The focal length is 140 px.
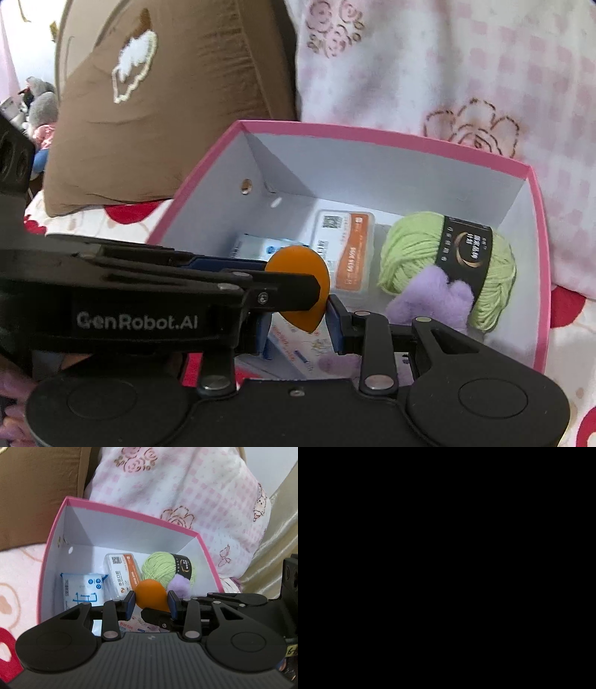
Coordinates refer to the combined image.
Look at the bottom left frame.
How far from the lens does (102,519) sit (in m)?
0.219

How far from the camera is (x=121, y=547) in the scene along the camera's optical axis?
0.971ft

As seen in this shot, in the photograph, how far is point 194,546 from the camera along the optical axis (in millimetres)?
316

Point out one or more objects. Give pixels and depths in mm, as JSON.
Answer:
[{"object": "orange label", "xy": [132, 569], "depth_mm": 254}, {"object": "orange teardrop sponge", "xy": [149, 596], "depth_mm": 150}]

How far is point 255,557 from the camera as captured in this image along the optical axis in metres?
0.696

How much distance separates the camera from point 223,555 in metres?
0.387

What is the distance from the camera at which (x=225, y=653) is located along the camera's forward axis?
43mm

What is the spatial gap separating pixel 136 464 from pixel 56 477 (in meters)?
0.136

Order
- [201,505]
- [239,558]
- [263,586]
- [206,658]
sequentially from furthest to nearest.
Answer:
[263,586] > [239,558] > [201,505] > [206,658]

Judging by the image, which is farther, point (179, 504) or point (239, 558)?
point (239, 558)

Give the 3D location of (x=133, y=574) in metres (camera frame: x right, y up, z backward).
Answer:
(-0.031, -0.023, -0.249)

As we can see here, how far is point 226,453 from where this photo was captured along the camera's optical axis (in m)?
0.212

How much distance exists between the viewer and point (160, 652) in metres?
0.048

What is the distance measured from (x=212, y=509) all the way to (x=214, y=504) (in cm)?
1.3

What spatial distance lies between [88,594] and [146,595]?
100 millimetres

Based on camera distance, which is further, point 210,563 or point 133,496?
point 210,563

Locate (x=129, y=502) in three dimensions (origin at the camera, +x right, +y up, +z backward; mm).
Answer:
(-39, 111, -244)

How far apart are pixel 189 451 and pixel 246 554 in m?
0.413
